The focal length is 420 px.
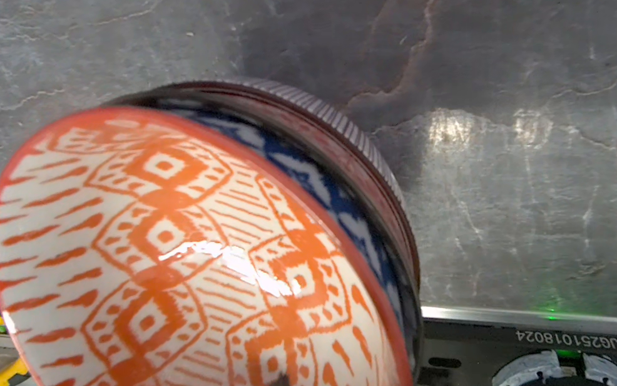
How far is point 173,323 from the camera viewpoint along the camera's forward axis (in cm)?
15.7

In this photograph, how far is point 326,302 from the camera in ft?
0.48

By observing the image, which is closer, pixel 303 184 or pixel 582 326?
pixel 303 184

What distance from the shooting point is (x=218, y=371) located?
0.513 ft

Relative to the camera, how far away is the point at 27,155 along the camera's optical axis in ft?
0.34

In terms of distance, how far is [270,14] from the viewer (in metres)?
0.16

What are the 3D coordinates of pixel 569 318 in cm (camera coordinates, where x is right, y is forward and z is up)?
(12.0, 18.4, -5.3)

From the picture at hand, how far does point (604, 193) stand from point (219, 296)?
0.15 m

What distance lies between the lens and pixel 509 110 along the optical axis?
0.489 ft

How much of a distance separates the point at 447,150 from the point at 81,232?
0.423 ft

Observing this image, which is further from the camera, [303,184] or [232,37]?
[232,37]

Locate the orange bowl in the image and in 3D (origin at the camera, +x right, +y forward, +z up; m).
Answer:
(168, 297), at (-0.047, 0.157, -0.033)

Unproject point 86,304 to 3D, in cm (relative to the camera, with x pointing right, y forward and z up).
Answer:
(-6.8, 14.4, -3.2)

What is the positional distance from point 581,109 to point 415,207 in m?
0.07

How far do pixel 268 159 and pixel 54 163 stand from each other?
2.36 inches

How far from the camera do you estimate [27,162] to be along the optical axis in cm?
10.6

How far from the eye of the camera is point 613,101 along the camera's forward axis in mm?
137

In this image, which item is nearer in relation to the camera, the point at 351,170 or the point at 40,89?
the point at 351,170
